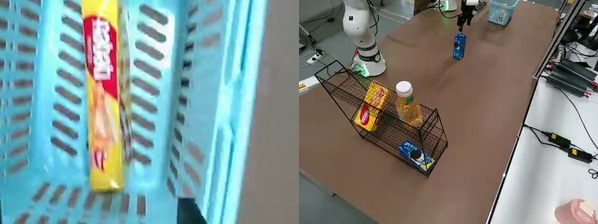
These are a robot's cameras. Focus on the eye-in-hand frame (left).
**Question:** How far is the flat yellow snack seen at [102, 98] beyond where the jaws currently end, along the gripper axis?
**Answer:** About 162 mm.

**Question:** You're looking through the wrist camera. How would you move to aim straight at the flat yellow snack seen at [102, 98]?
**Answer:** 0 mm right / 30 mm up.

